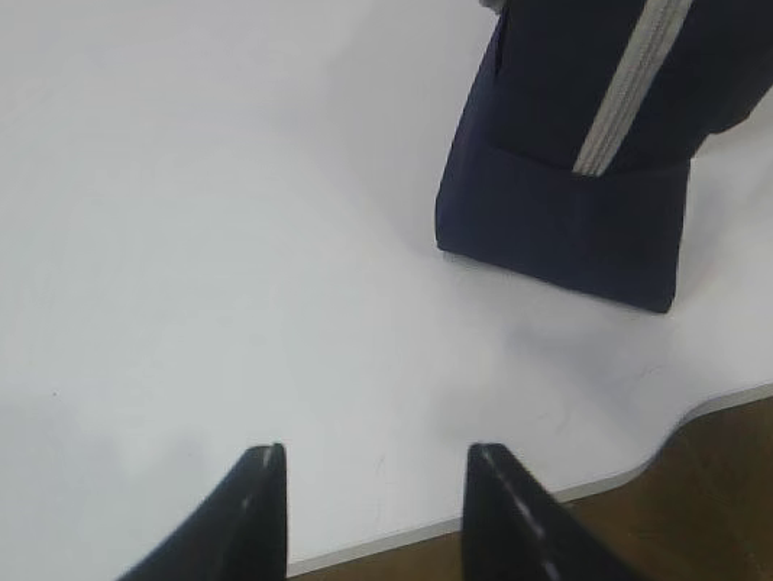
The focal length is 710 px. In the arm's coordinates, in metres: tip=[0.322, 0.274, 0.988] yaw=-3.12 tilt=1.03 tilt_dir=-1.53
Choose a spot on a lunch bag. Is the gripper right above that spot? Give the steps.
Lunch bag: at (595, 158)
Spot straight below the gripper: below the picture
Gap right in the picture ≈ 0.098 m
Gap up in the picture ≈ 0.207 m
Picture right, in the arm's axes = (cos(yaw), sin(yaw)) = (cos(-3.12), sin(-3.12)) = (-1.000, -0.022)
Picture up, in the arm's axes = (-sin(yaw), cos(yaw)) = (0.022, -1.000)
Move = gap right × picture right + gap up × picture up = 0.098 × (-1.000, -0.022) + 0.207 × (0.022, -1.000) = (-0.093, -0.209) m
Target = tip + move = (0.322, 0.274) + (-0.093, -0.209) = (0.229, 0.065) m
Length of the move = √((-0.093)² + (-0.209)²) = 0.229 m
Lined up (within 0.02 m)? 0.229 ≥ 0.02, so no
